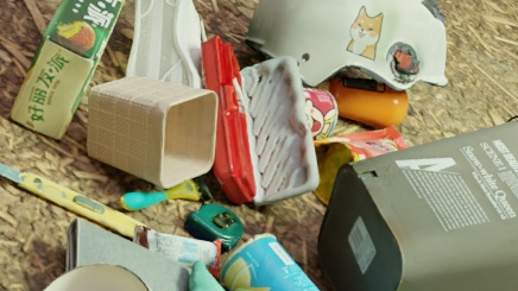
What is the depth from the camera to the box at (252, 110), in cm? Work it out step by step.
Edges: (220, 37), (236, 204)
Actual size across the view ≈ 18.8 cm
Size in pixels = √((236 - 220)² + (204 - 37)²) = 168 px
Focal length ≈ 1090 px
Distance from the camera = focal length · actual size / size in pixels = 1090 · 18.8 / 168 = 122.0 cm
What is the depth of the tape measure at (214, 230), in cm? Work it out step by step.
Edges: (188, 213), (242, 236)
Actual size across the view ≈ 6.1 cm
Size in pixels = √((242 - 188)² + (236 - 213)²) = 59 px
Distance from the camera = focal length · actual size / size in pixels = 1090 · 6.1 / 59 = 112.7 cm
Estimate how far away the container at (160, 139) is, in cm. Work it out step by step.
Edges: (86, 130), (216, 130)
Actual size across the view ≈ 13.5 cm
Size in pixels = 216 - 86 = 130 px
Distance from the camera = focal length · actual size / size in pixels = 1090 · 13.5 / 130 = 113.2 cm
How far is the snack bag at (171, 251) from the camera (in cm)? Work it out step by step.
Edges: (135, 230), (219, 260)
Actual size across the view ≈ 8.8 cm
Size in pixels = √((219 - 135)² + (260 - 230)²) = 89 px
Distance from the camera = focal length · actual size / size in pixels = 1090 · 8.8 / 89 = 107.8 cm
